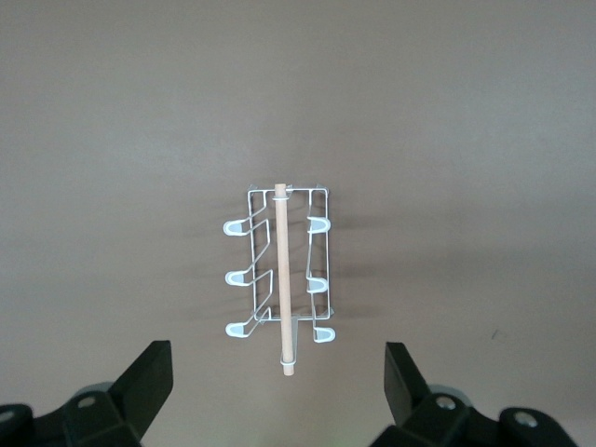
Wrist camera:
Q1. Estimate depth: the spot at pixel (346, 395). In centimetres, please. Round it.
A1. ~67 centimeters

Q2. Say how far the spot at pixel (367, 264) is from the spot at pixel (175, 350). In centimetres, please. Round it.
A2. ~38 centimeters

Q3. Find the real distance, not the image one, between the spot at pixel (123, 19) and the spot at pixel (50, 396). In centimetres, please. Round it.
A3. ~69 centimeters

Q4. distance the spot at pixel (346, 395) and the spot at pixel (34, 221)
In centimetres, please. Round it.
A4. ~64 centimeters

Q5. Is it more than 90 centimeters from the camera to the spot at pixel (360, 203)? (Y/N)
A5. N

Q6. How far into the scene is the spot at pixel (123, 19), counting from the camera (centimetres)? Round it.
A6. ~58 centimeters

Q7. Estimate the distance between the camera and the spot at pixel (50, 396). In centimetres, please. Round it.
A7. ~68 centimeters

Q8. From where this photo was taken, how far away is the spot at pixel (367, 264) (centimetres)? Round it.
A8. ~63 centimeters

